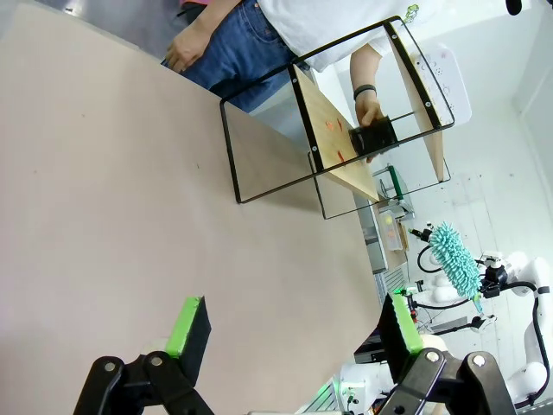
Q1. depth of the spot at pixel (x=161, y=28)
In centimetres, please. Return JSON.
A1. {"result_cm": 185.4}

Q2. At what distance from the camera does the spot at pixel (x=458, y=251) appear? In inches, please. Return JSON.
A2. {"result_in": 31.8}

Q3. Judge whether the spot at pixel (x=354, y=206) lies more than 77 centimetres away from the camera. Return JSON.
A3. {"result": true}

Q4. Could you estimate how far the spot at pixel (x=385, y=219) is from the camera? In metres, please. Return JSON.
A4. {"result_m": 2.127}

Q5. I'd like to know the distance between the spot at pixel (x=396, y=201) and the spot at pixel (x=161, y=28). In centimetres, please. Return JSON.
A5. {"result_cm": 207.9}

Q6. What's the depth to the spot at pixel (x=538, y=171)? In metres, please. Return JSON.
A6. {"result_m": 2.624}

